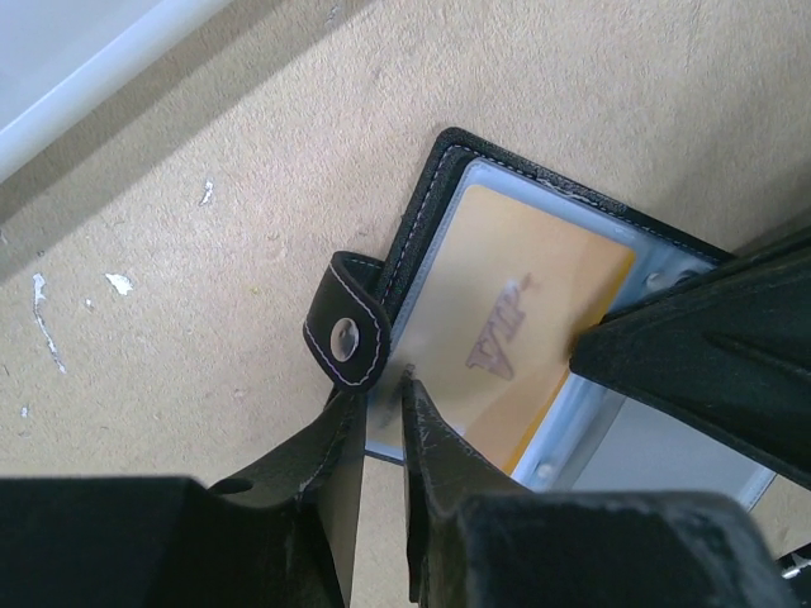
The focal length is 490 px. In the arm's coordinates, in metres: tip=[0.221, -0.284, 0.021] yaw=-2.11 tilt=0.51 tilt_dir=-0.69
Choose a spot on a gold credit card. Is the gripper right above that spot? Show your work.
Gold credit card: pixel (520, 279)
Going straight down, the gripper lands at: (384, 388)
Gap right in the picture ≈ 0.039 m
Gap up in the picture ≈ 0.034 m
Picture right, in the arm's axes = (cos(yaw), sin(yaw)) = (cos(-2.11), sin(-2.11)) = (-0.513, -0.858)
Picture up, in the arm's axes = (-sin(yaw), cos(yaw)) = (0.858, -0.513)
Move = gap right × picture right + gap up × picture up = 0.039 × (-0.513, -0.858) + 0.034 × (0.858, -0.513) = (0.009, -0.051) m
Goal = tip + move = (0.221, -0.284) + (0.009, -0.051) = (0.230, -0.335) m
Length of the move = √(0.009² + (-0.051)²) = 0.052 m
Lined up (within 0.02 m)? 0.052 ≥ 0.02, so no
